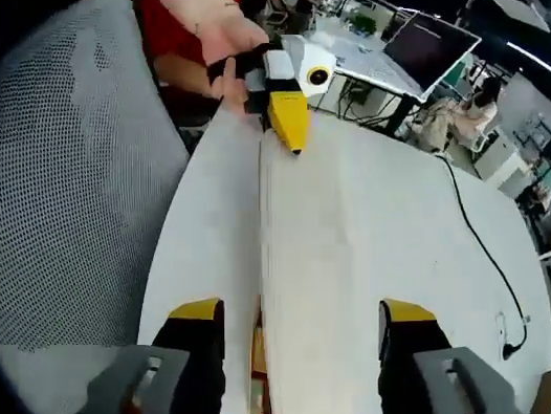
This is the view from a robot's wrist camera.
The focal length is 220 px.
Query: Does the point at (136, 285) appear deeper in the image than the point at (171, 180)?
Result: no
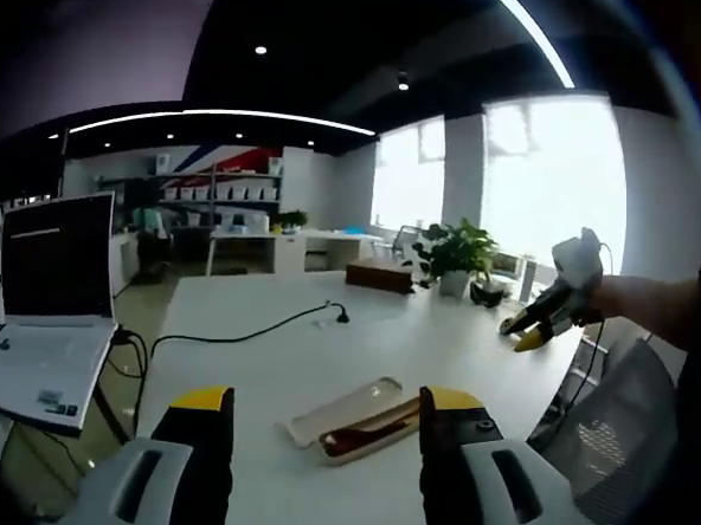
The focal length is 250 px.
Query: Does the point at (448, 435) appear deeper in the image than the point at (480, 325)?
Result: no
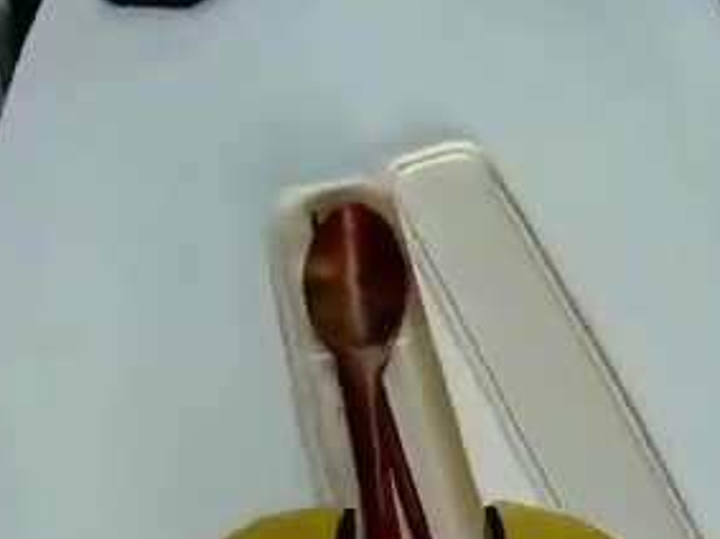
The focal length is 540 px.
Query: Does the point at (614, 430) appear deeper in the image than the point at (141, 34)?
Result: no
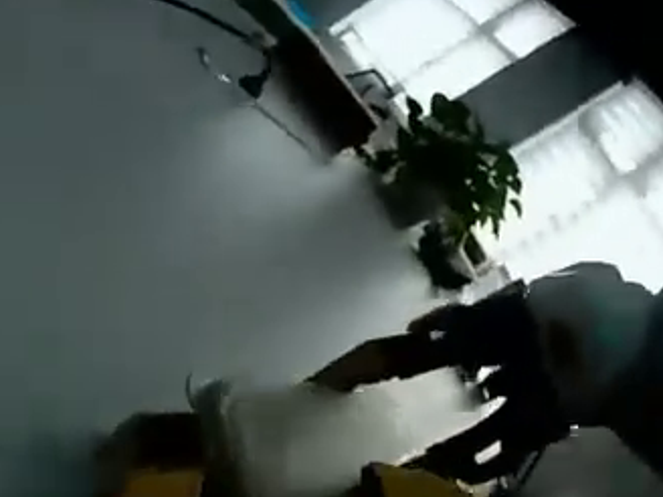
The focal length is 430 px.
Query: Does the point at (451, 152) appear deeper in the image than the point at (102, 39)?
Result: yes
